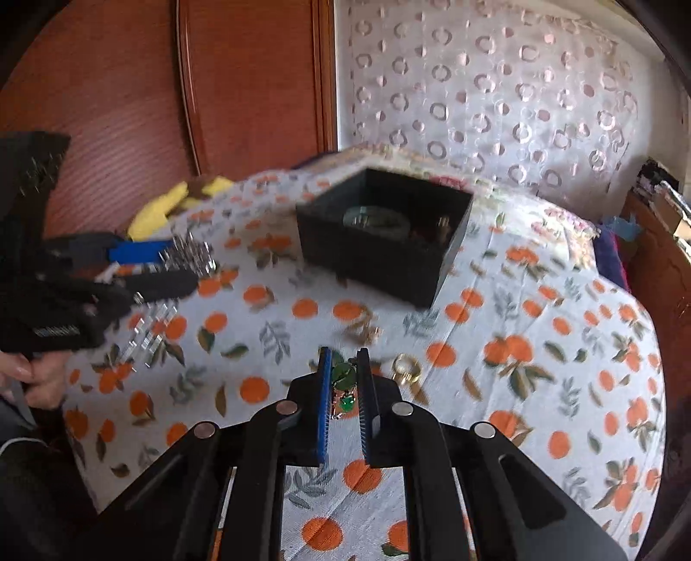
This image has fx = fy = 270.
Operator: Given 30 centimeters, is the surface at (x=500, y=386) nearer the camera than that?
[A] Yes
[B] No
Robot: A
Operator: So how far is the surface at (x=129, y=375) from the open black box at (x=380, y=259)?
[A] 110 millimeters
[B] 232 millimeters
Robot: B
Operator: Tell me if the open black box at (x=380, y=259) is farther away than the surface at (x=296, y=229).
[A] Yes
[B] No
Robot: B
